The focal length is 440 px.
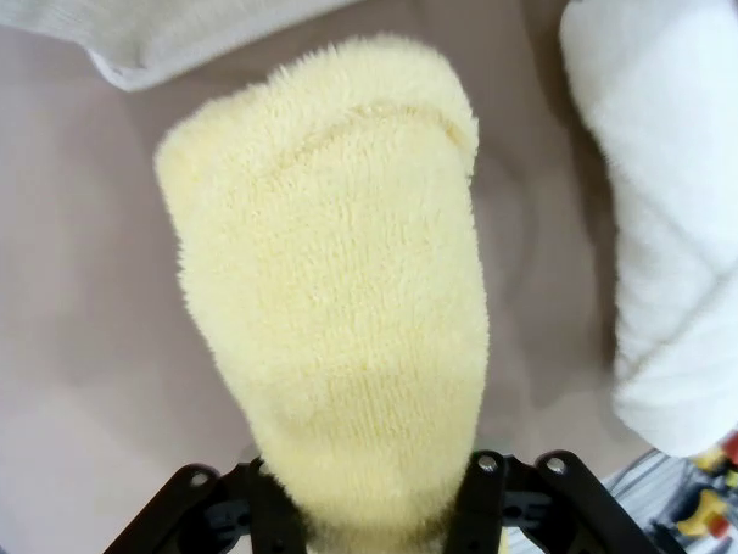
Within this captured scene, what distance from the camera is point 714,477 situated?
1.689 ft

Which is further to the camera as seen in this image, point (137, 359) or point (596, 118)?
point (137, 359)

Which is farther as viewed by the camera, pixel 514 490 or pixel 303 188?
pixel 514 490

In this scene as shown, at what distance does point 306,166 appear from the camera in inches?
3.12

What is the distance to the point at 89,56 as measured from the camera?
13.9 centimetres

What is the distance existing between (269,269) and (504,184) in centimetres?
12.9

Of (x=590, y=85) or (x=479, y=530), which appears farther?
(x=590, y=85)

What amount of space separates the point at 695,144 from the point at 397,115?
111 millimetres

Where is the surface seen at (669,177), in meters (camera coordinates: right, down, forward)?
(0.103, -0.035, 0.124)

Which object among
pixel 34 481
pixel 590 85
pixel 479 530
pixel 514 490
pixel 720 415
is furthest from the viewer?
pixel 34 481

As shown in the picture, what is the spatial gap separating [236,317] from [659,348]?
16.8cm

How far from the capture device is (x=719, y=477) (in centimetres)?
51.2

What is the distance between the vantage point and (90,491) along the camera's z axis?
0.199m

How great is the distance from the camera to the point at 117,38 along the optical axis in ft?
0.429

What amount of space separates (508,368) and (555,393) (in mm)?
38

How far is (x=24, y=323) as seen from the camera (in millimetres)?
167

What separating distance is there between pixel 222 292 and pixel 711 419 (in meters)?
0.214

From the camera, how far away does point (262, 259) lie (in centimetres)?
8.2

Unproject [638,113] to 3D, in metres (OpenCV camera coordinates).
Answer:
(0.090, -0.055, 0.122)

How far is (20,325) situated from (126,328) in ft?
0.203

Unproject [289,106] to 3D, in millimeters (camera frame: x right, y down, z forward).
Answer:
(-15, -33, 79)

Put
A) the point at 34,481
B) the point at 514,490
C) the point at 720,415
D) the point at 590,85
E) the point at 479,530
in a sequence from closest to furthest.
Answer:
the point at 479,530
the point at 514,490
the point at 590,85
the point at 720,415
the point at 34,481

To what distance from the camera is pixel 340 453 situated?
90 mm
